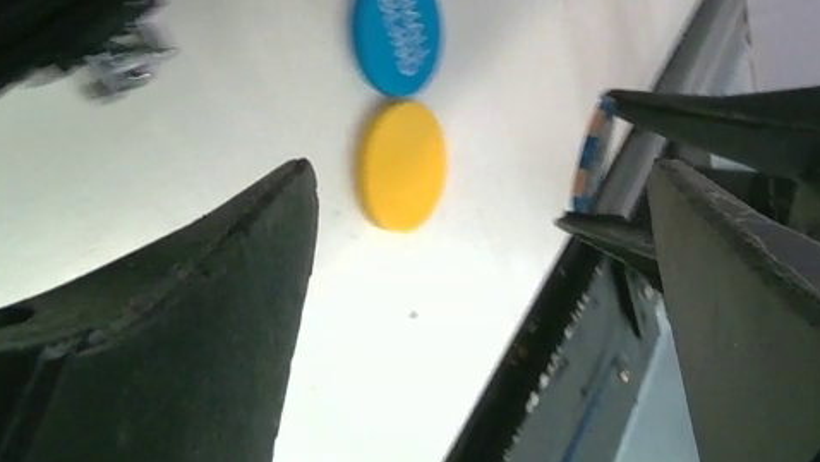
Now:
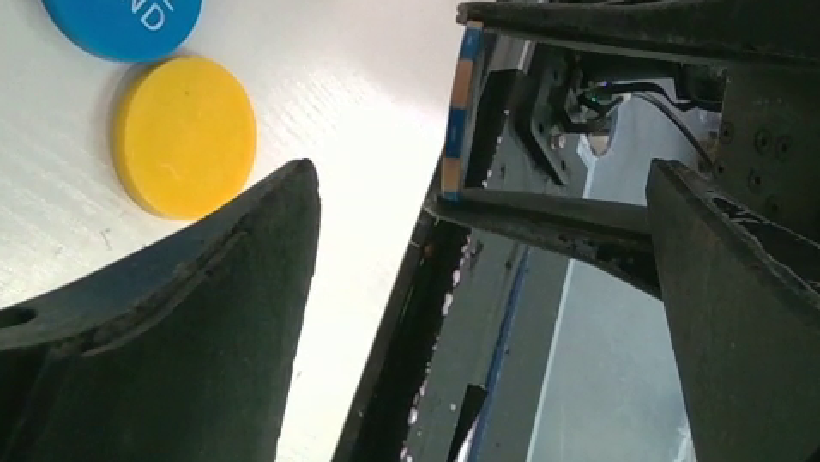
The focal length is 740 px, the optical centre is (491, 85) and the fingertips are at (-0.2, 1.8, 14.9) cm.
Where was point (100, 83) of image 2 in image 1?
[361, 105]
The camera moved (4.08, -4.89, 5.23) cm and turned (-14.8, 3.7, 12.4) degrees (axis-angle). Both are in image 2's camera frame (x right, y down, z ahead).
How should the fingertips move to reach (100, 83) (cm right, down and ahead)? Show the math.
In image 1: (361, 105)
Lens distortion: small
With the camera's turn undone = (361, 105) rotated by (14.8, -3.7, -12.4) degrees = (294, -55)
Disparity in x = 294 − 100 = 194 px
Pixels from centre = 294 − 491 = -197 px
Depth = (focal length × move right − pixels from centre × move ahead) ÷ disparity = (740 × 4.08 − (-197) × 5.23) ÷ 194 = (3019.2 − (-1030.31)) ÷ 194 = 4049.51 ÷ 194 = 20.9 cm
Right of the camera = (x − centre x) × depth ÷ focal length = (100 − 491) × 20.9 ÷ 740 = -11.0 cm
Down from the camera = (y − centre y) × depth ÷ focal length = (83 − 85) × 20.9 ÷ 740 = -0.1 cm
From the fingertips = (right, down, depth) − fingertips = (-11.0, -0.1, 20.9) − (-0.2, 1.8, 14.9) = (-10.8, -1.9, 6.0) cm
Between the fingers? no
